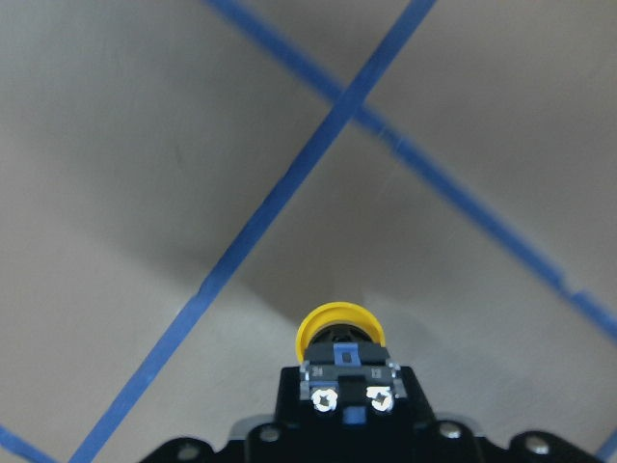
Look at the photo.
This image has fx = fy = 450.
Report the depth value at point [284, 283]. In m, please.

0.23m.

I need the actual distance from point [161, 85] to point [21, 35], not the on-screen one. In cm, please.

7cm.

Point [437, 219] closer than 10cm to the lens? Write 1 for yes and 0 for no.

0

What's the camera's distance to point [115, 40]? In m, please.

0.21m.

